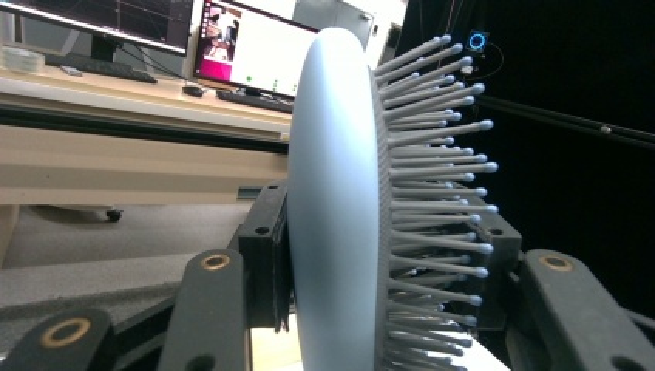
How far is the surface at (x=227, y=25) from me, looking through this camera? 145.9 centimetres
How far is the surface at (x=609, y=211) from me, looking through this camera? 96.9 centimetres
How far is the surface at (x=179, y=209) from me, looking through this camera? 193.4 centimetres
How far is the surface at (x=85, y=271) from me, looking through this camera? 129.8 centimetres
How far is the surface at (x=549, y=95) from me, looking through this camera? 110.5 centimetres
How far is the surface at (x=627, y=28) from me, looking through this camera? 94.3 centimetres
